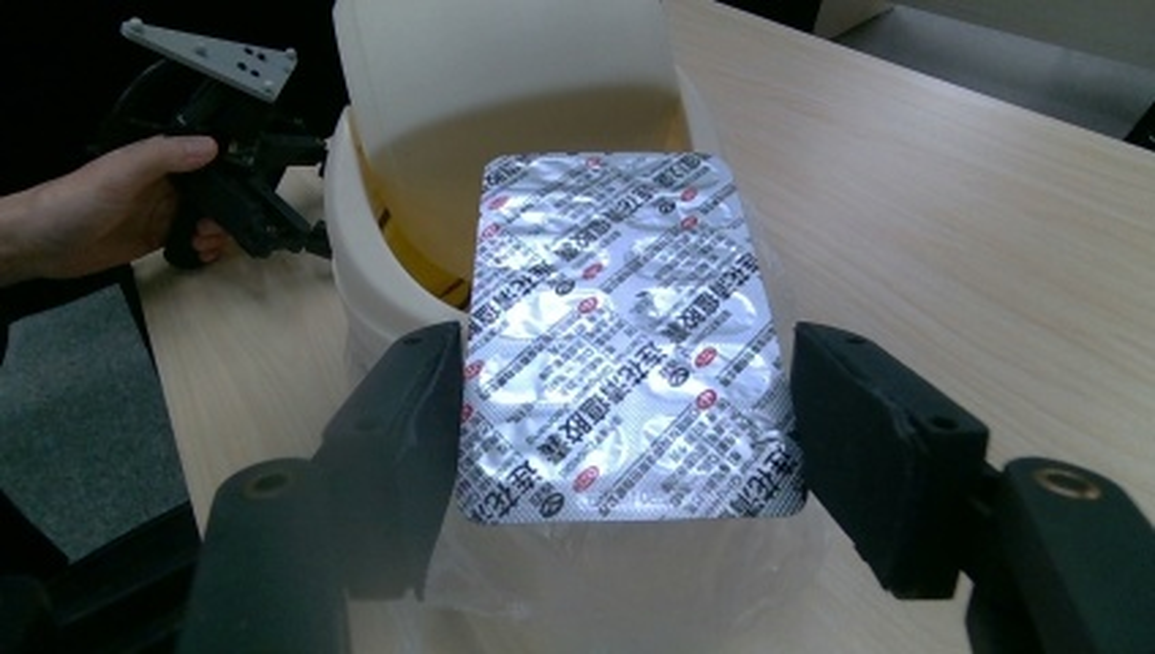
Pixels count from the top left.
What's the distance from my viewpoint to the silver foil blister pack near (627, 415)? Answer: around 3.5 inches
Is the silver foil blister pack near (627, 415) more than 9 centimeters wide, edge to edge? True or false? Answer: false
